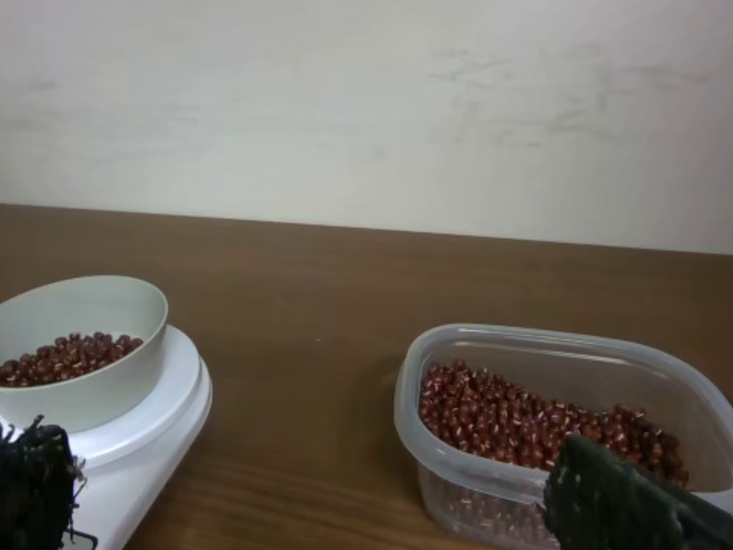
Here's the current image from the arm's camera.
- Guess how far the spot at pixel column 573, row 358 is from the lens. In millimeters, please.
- 307 mm.
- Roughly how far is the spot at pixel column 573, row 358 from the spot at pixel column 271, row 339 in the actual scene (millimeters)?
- 236 mm.
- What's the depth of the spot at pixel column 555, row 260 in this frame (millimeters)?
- 571 mm.
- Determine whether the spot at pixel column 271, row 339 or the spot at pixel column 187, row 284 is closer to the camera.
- The spot at pixel column 271, row 339.
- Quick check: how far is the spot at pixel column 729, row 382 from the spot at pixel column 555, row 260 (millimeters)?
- 208 mm.
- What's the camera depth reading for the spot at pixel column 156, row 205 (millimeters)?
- 671 mm.
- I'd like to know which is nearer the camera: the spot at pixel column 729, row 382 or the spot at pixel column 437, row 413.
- The spot at pixel column 437, row 413.
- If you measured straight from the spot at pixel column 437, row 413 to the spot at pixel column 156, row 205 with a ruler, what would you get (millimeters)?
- 545 mm.
